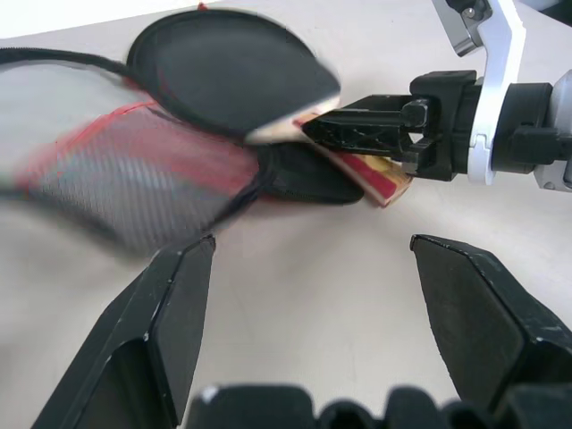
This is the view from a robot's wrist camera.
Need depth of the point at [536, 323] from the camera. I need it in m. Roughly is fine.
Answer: 0.06m
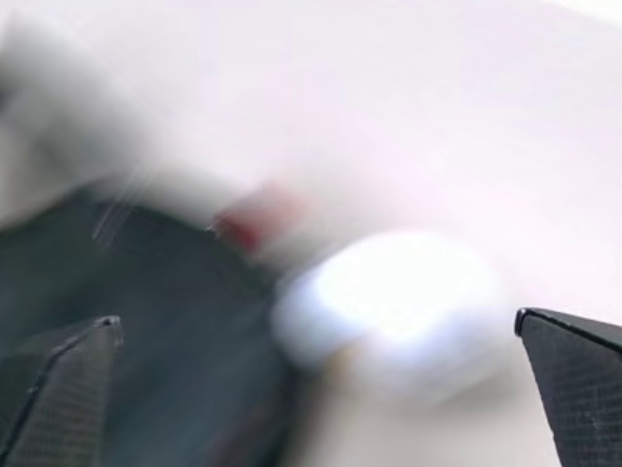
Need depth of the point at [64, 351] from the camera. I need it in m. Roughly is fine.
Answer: 0.08m
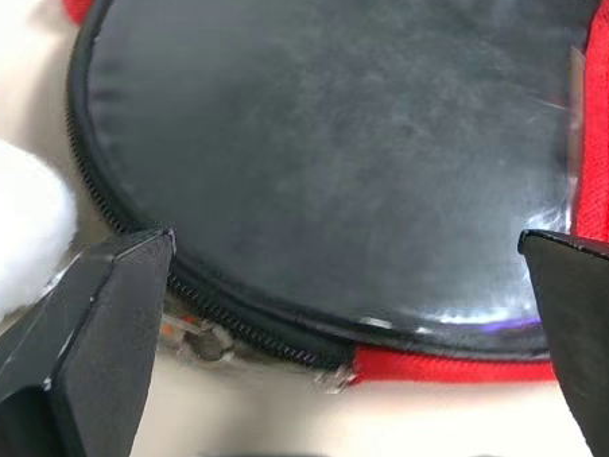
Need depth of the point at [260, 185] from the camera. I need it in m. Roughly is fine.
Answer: 0.14m
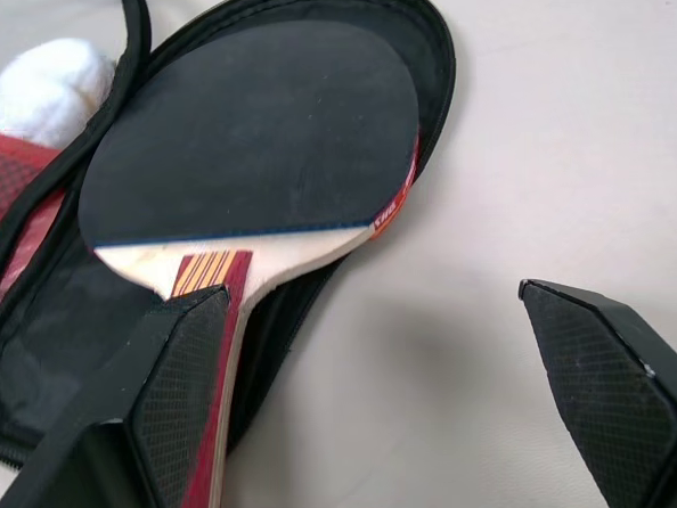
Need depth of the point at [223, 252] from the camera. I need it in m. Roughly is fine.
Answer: 0.15m
